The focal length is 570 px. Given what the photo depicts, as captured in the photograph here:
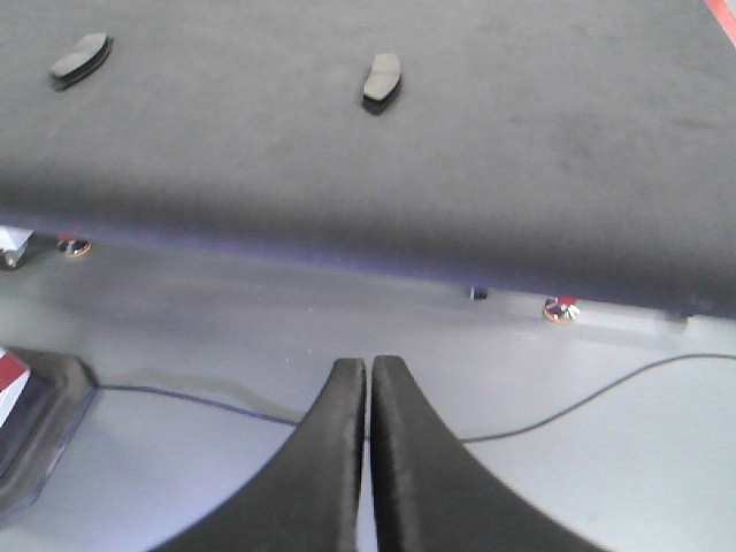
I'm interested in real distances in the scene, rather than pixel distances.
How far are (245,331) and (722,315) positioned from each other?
107.8 cm

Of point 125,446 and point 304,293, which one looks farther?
point 304,293

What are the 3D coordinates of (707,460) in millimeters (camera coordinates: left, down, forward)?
(-695, 418, 1172)

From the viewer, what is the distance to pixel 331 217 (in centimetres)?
50.3

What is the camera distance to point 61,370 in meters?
1.260

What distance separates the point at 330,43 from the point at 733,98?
45.7 centimetres

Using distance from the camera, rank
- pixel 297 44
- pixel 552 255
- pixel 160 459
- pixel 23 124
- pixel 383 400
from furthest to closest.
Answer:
pixel 160 459 > pixel 297 44 > pixel 23 124 > pixel 552 255 > pixel 383 400

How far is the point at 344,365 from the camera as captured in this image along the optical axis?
11.8 centimetres

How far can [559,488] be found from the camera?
112.5cm

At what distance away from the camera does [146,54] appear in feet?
2.194

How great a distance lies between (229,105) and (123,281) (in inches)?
41.01

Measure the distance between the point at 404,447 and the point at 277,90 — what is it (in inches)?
23.02

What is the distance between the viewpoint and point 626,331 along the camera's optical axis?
4.597ft

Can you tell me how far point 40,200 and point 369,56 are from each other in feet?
1.263

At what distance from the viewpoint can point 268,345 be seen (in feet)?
4.439

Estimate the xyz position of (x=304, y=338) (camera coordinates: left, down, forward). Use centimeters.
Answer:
(15.4, 19.8, 137.1)

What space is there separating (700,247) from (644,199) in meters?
0.061

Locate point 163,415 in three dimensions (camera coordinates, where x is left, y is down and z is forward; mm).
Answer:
(437, 341, 1225)

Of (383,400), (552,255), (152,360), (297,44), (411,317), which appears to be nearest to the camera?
(383,400)

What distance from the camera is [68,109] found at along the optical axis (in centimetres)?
58.7

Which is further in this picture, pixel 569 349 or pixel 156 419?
pixel 569 349

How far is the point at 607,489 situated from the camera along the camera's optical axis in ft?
3.689

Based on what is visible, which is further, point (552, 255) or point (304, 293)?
point (304, 293)
